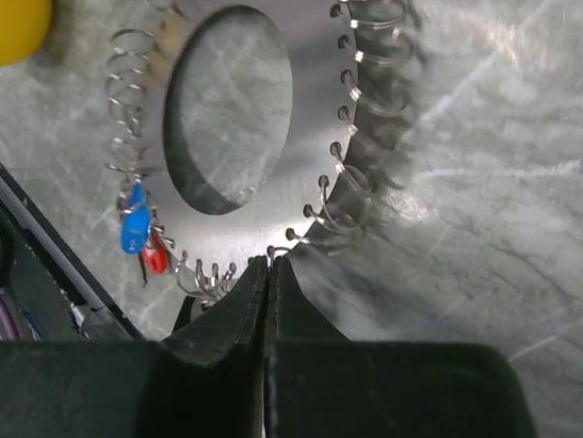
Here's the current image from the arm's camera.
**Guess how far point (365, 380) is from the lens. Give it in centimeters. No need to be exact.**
3 centimeters

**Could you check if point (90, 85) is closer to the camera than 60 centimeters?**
yes

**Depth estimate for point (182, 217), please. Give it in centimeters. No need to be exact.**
21 centimeters

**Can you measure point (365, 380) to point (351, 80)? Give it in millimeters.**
127 millimeters

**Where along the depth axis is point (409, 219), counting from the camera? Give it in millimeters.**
145 millimeters

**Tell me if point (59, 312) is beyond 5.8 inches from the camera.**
yes

